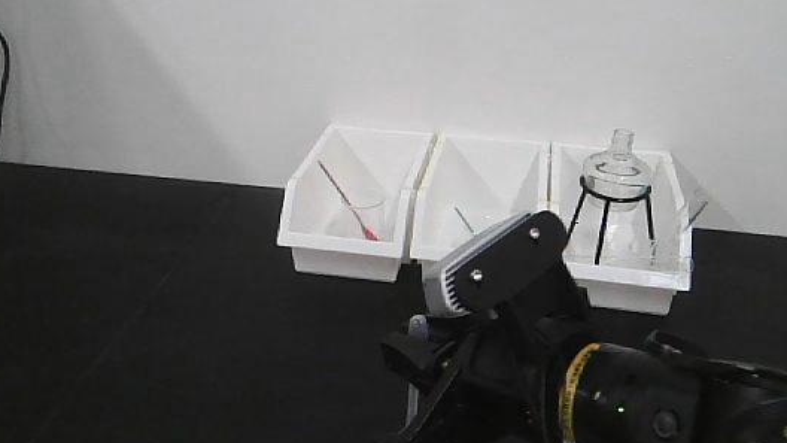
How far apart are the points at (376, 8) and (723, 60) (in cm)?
45.5
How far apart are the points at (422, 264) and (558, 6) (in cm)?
37.2
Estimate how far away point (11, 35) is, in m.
1.102
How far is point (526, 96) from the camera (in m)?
0.988
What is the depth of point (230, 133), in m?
1.100
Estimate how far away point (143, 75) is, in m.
1.095
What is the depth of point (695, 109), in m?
0.964
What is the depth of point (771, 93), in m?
0.936
